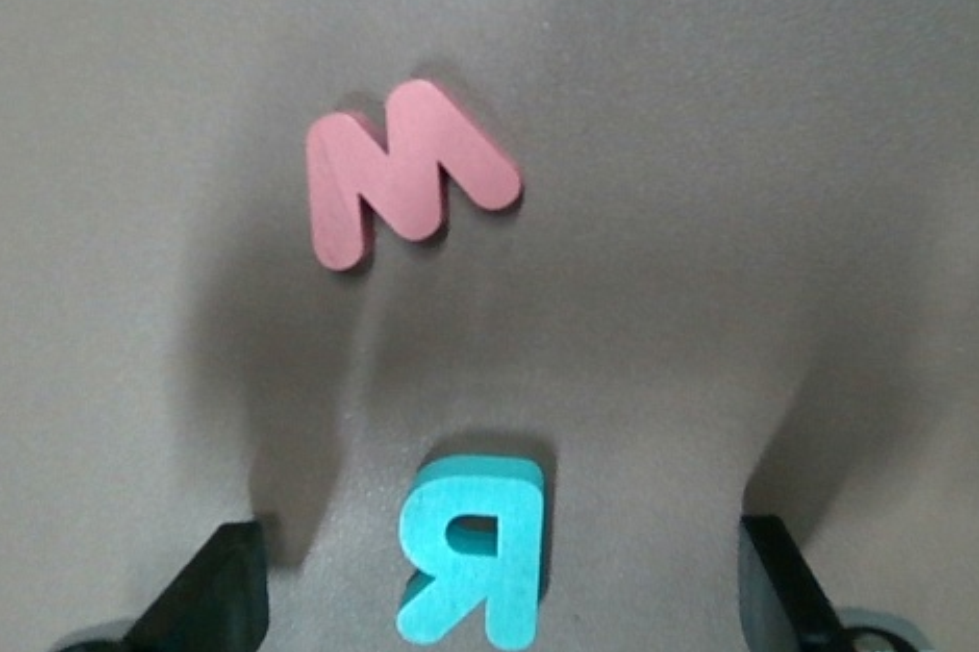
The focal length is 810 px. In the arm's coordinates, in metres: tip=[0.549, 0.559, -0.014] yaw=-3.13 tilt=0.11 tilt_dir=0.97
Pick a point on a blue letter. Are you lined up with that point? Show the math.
Blue letter: pixel (471, 567)
Where the gripper would land: (503, 529)
Error right in the image ≈ -0.003 m
Error up in the image ≈ 0.006 m (measured in the arm's xy plane; from this camera angle, the point appears below the landing spot)
Image right, in the arm's axes = (cos(yaw), sin(yaw)) = (cos(-3.13), sin(-3.13)) = (-1.000, -0.012)
Image up, in the arm's axes = (-sin(yaw), cos(yaw)) = (0.012, -1.000)
Move = error right × image right + error up × image up = -0.003 × (-1.000, -0.012) + 0.006 × (0.012, -1.000) = (0.003, -0.006) m
Goal = tip + move = (0.549, 0.559) + (0.003, -0.006) = (0.552, 0.553) m
Distance to move = √(0.003² + (-0.006)²) = 0.007 m
Lined up (within 0.02 m)? 0.007 < 0.02, so yes
